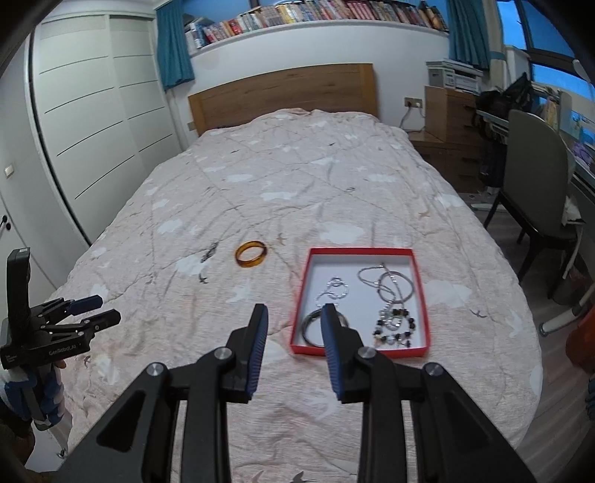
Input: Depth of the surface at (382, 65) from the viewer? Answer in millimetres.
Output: 1261
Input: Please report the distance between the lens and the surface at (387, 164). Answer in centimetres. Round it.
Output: 80
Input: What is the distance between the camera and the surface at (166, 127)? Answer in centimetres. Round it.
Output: 164
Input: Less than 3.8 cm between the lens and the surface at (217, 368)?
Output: no
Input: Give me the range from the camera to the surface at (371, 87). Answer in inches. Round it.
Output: 54
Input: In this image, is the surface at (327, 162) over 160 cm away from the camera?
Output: no
